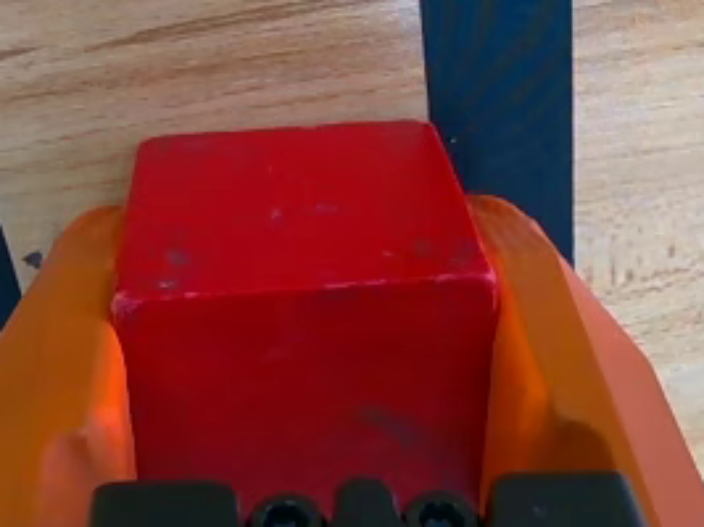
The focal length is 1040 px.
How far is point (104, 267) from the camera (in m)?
0.12
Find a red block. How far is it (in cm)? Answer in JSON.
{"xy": [304, 285], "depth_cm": 10.9}
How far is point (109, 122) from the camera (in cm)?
14.1
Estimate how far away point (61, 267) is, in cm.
12.2
